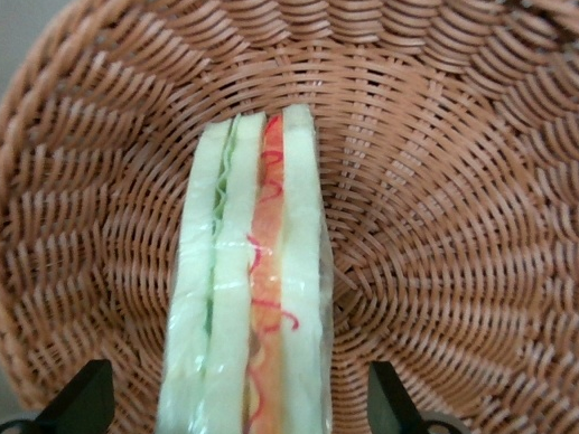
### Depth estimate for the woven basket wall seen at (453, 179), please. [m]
0.19 m.

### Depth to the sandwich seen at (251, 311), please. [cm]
13 cm.

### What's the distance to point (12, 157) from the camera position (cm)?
17 cm.

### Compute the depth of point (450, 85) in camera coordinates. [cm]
19 cm.

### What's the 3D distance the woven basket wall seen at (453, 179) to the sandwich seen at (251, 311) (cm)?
11 cm.

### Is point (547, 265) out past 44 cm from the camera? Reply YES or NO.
NO.

